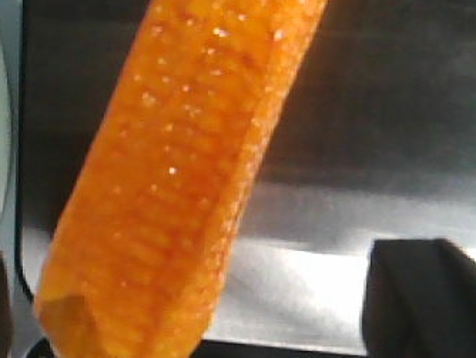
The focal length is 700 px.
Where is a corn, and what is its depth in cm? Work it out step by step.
Location: (140, 250)
Edge pixels: (124, 68), (275, 123)
Apparent span = √((275 - 124)² + (123 - 68)²) = 161 px
Physical span ≈ 3.5 cm
Depth = focal length × physical span / apparent span = 700 × 3.5 / 161 = 15.2 cm
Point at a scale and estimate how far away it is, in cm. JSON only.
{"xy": [416, 131], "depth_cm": 17.6}
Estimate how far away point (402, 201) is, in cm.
17.7
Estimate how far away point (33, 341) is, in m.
0.209
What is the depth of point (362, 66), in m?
0.177
